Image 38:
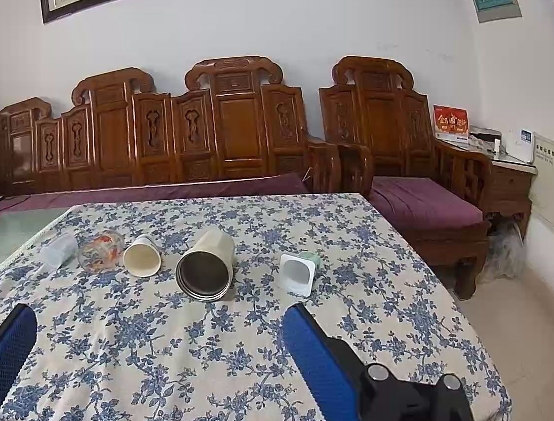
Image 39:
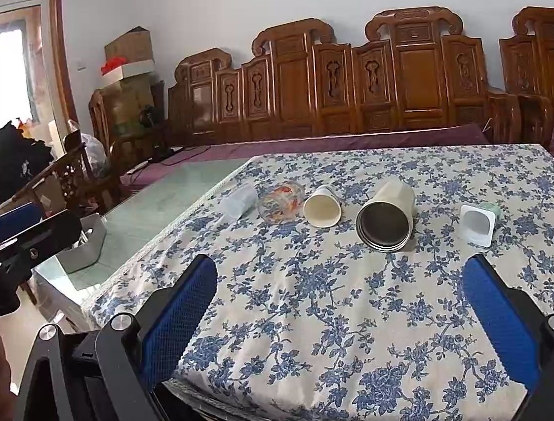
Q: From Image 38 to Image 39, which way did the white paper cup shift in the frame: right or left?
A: right
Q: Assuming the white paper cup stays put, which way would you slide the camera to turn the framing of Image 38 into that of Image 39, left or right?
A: left
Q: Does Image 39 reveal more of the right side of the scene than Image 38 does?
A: no
